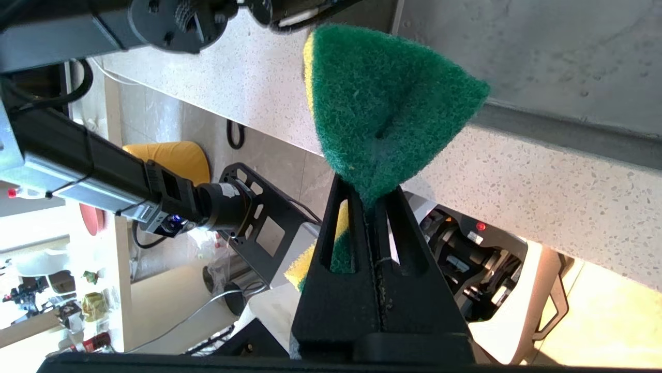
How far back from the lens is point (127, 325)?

approximately 4.6 feet

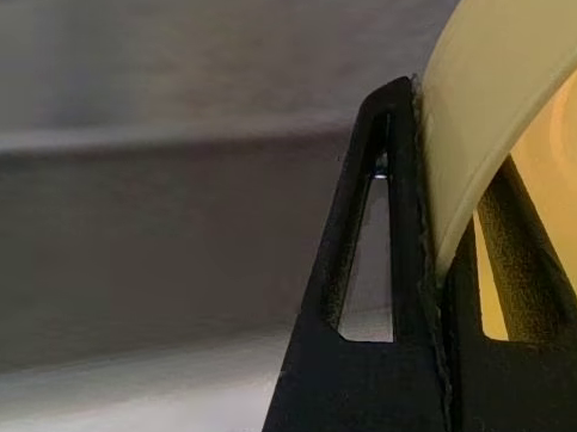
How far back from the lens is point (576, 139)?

approximately 0.5 feet

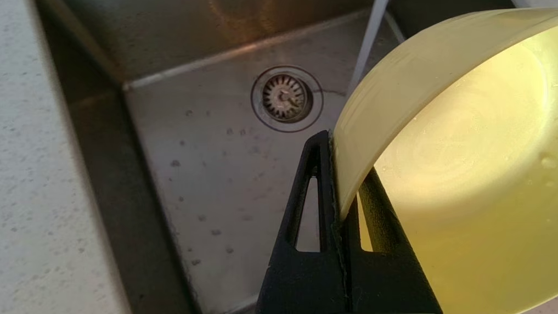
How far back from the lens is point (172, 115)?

approximately 1.8 feet

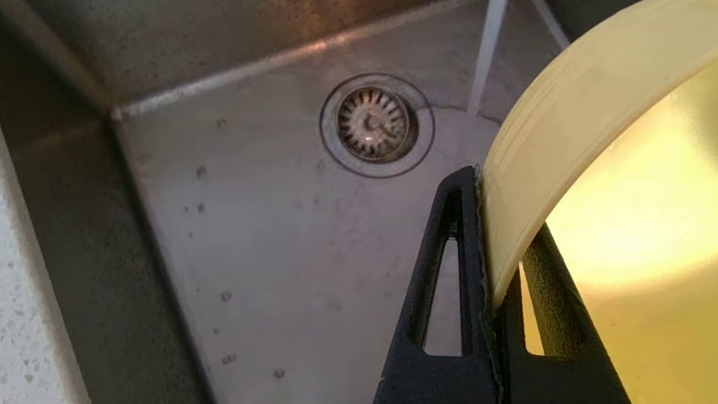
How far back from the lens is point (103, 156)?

approximately 1.6 feet

